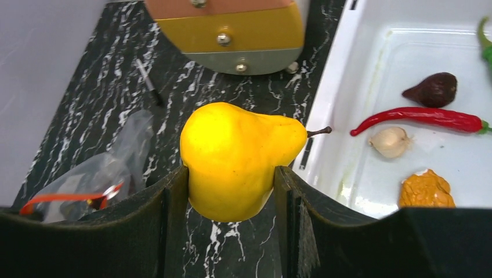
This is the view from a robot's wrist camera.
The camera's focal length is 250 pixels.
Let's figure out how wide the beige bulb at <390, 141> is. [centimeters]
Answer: 4.5 centimeters.
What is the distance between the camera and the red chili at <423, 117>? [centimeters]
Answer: 34.9 centimeters.
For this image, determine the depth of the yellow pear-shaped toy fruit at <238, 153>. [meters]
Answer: 0.131 meters.
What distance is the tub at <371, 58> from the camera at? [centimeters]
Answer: 42.1 centimeters.
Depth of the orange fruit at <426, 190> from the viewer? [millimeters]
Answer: 325 millimeters.
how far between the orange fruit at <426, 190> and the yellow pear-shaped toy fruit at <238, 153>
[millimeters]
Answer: 313 millimeters.
